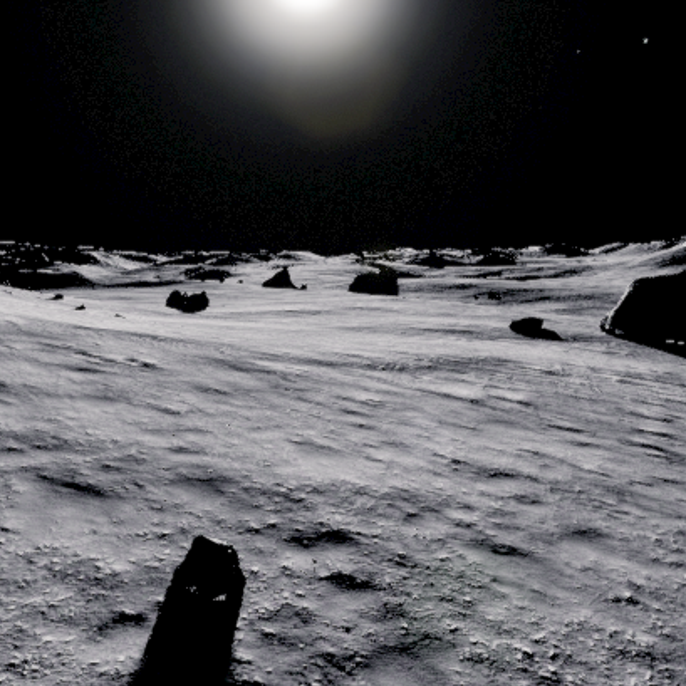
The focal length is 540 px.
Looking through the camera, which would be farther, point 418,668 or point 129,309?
point 129,309

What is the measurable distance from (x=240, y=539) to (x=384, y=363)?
14722 mm

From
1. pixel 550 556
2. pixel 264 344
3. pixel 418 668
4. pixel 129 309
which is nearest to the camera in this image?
pixel 418 668

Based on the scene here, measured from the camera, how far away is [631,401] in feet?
60.6

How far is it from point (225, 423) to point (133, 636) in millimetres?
5976

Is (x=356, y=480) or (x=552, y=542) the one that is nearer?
(x=552, y=542)

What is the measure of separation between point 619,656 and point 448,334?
32.9 meters

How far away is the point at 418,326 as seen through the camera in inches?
1684

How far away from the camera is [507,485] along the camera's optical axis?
962cm

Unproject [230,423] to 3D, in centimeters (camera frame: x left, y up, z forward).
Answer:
(219, -164, 1110)

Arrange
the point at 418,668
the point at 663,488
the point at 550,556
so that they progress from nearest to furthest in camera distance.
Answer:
1. the point at 418,668
2. the point at 550,556
3. the point at 663,488

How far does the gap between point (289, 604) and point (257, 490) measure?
2555mm

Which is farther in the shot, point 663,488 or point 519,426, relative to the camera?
point 519,426

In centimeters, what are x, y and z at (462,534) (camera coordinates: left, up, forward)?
(-177, -281, 772)

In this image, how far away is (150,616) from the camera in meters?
5.48

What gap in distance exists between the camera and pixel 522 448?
1185cm

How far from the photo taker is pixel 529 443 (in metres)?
12.3

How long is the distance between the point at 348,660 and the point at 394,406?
9.04 m

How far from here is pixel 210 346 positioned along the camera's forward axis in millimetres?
19842

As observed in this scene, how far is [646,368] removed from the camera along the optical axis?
29127mm

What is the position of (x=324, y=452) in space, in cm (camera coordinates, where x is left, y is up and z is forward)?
(30, -207, 1023)

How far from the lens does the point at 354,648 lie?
5.38 m

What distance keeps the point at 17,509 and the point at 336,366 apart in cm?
1289
